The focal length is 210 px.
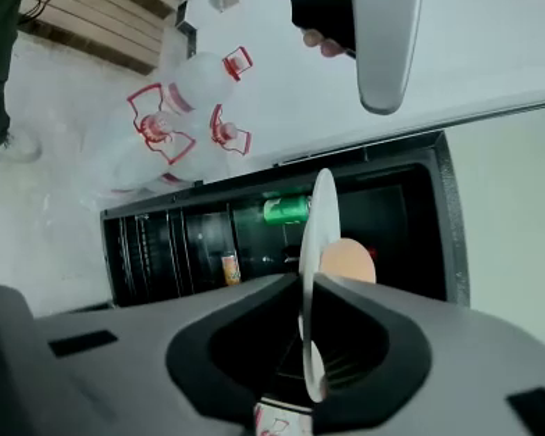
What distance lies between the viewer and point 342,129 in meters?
0.749

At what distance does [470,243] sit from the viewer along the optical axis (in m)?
0.694

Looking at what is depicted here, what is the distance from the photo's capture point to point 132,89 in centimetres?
91.8

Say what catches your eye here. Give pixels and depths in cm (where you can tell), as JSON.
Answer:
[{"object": "plate", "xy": [314, 220]}, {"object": "egg", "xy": [349, 261]}, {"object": "green can", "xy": [288, 211], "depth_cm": 49.3}]

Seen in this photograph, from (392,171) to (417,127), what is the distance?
0.659 metres

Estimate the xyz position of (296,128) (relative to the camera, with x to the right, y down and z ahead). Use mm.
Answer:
(100, -385, 844)

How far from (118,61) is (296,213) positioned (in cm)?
119.6

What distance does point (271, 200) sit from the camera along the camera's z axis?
514 mm

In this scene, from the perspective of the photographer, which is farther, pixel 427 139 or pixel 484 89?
pixel 484 89

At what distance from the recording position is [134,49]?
780 mm

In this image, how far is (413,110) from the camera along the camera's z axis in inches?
22.72

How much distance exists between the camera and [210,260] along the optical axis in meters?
0.881

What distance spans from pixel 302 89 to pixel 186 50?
0.986 metres

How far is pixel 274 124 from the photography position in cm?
88.7

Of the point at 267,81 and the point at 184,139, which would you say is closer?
the point at 184,139

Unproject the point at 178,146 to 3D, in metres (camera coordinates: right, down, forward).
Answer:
(-0.272, -0.192, 0.558)

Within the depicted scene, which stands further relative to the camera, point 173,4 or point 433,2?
point 173,4

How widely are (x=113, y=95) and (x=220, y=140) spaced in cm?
72.7
